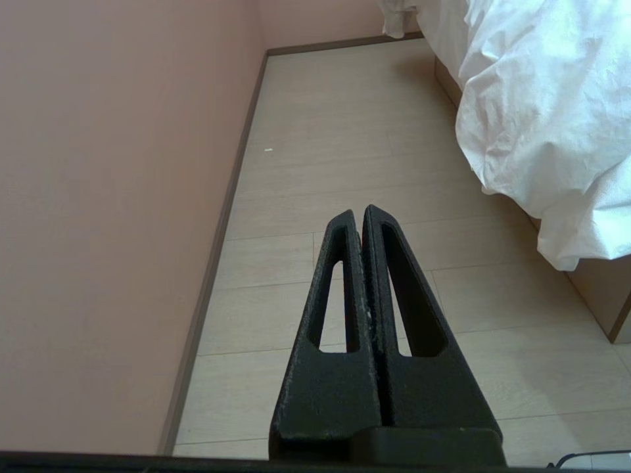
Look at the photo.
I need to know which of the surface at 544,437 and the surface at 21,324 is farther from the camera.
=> The surface at 544,437 is farther.
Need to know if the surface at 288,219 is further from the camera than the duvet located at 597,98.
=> Yes
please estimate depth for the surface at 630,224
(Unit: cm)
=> 49.1 cm.
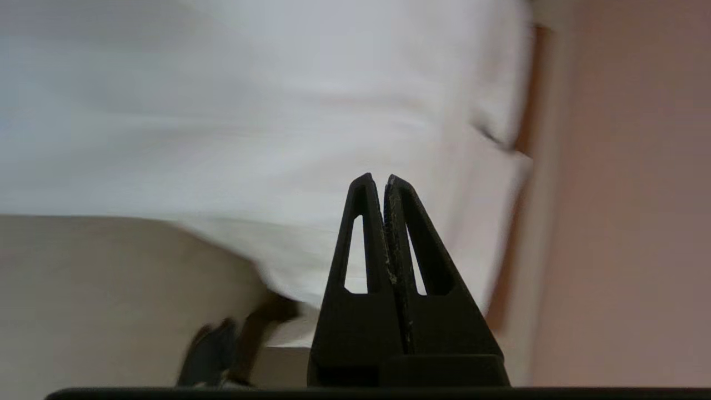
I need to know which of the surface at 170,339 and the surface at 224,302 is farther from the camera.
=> The surface at 224,302 is farther.
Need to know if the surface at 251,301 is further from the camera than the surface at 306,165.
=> Yes
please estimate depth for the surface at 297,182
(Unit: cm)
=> 24.9 cm.
